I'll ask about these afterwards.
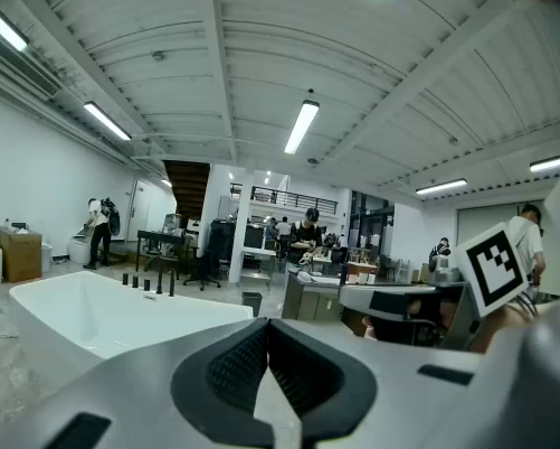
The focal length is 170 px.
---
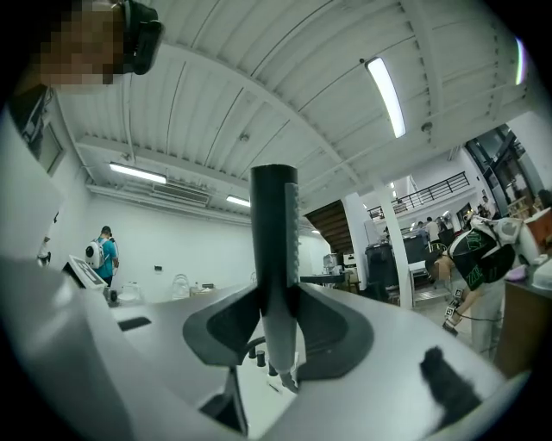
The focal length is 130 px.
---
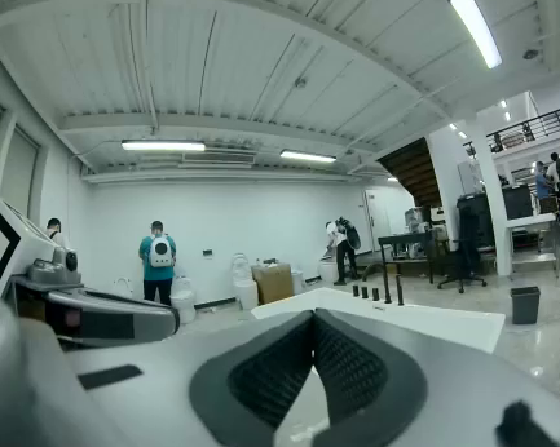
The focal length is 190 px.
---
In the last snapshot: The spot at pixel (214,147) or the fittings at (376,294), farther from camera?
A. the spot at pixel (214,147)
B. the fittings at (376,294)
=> A. the spot at pixel (214,147)
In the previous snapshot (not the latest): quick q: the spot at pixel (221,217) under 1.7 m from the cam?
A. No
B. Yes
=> A. No
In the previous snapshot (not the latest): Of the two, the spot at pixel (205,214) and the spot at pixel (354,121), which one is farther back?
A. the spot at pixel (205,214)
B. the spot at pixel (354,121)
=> A. the spot at pixel (205,214)
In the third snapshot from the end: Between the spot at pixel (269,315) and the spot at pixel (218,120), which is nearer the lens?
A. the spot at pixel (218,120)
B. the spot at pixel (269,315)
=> B. the spot at pixel (269,315)
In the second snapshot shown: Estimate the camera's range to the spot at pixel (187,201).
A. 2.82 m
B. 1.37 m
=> A. 2.82 m
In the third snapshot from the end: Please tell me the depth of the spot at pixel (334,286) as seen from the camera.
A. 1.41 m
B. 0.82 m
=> A. 1.41 m
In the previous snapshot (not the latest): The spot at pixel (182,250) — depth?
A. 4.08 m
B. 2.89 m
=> B. 2.89 m
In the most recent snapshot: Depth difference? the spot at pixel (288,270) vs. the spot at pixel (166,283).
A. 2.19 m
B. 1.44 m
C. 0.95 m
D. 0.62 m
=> D. 0.62 m
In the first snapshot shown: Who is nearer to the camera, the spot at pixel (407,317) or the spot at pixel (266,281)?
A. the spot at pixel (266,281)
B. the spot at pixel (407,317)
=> B. the spot at pixel (407,317)
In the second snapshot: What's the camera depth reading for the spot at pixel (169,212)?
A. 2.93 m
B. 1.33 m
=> A. 2.93 m
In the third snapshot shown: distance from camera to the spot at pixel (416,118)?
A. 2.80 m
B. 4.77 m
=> A. 2.80 m
